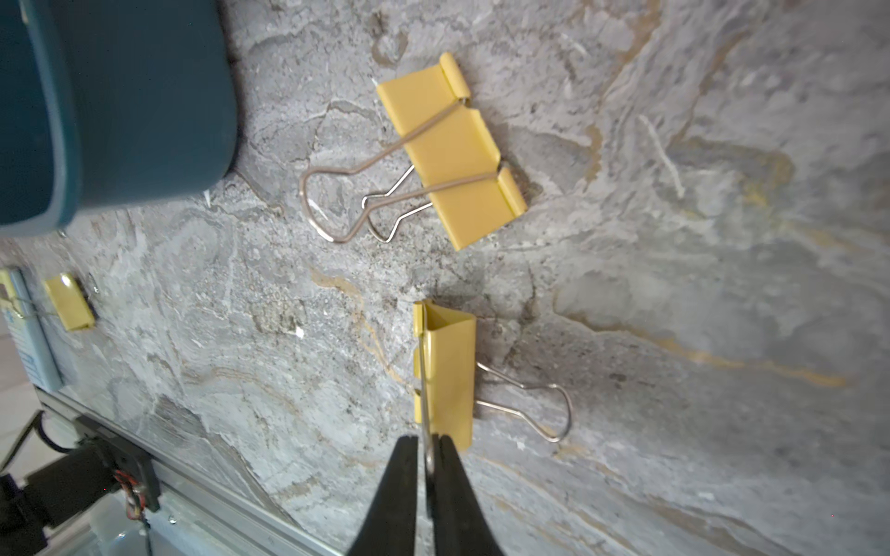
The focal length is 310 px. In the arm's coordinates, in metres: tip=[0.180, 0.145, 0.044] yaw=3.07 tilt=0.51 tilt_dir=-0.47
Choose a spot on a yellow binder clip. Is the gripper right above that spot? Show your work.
Yellow binder clip: pixel (446, 140)
Where the gripper would land: (451, 416)
Error right in the image: about -0.006 m
Error up in the image: about 0.086 m
Image right, in the arm's axes = (cos(yaw), sin(yaw)) = (cos(3.07), sin(3.07)) = (-0.997, 0.072)
Image up, in the arm's axes = (-sin(yaw), cos(yaw)) = (-0.072, -0.997)
Move = error right * image right + error up * image up = -0.006 * (-0.997, 0.072) + 0.086 * (-0.072, -0.997) = (0.000, -0.086) m
Goal = tip + move = (0.180, 0.145) + (0.000, -0.086) = (0.180, 0.059) m
Length of the move = sqrt(0.000^2 + (-0.086)^2) = 0.086 m
Lined up (within 0.02 m)? 0.086 >= 0.02, so no
